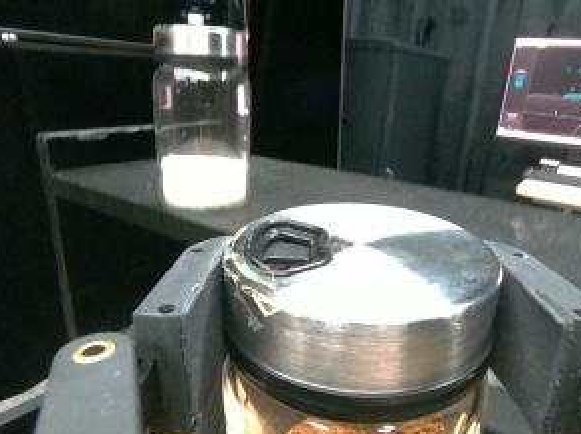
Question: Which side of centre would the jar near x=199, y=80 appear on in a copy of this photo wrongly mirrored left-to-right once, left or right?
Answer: Right

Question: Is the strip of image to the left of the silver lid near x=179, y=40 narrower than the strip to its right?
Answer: Yes

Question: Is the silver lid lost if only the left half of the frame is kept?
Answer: No

